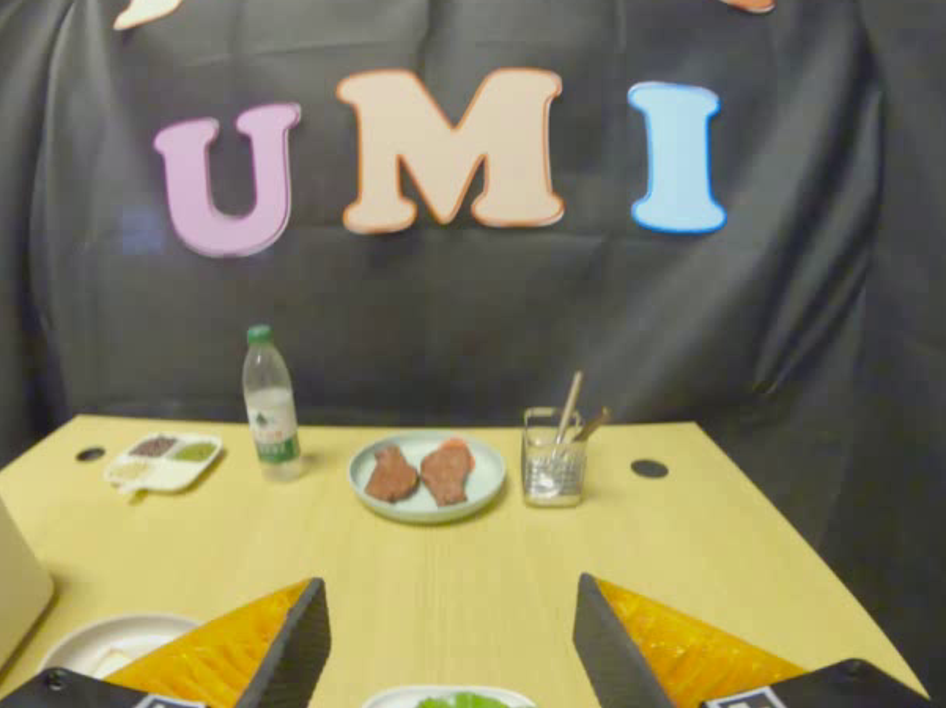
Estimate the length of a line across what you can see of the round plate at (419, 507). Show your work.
True size ≈ 20.7 cm
Edge pixels: (348, 477), (504, 477)
Size in the image = 504 - 348 = 156 px
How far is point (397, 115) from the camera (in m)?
0.737
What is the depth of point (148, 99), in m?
0.705
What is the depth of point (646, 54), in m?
0.677
